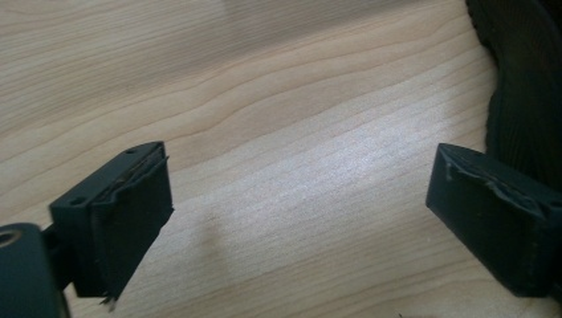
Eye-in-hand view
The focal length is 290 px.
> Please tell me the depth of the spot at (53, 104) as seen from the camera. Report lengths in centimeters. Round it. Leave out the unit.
15
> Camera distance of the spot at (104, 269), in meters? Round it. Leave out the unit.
0.06
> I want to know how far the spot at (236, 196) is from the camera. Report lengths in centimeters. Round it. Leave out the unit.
13
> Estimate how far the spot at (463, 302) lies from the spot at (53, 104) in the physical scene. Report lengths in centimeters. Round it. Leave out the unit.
21
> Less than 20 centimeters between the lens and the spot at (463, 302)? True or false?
true
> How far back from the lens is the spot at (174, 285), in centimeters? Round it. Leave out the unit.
11
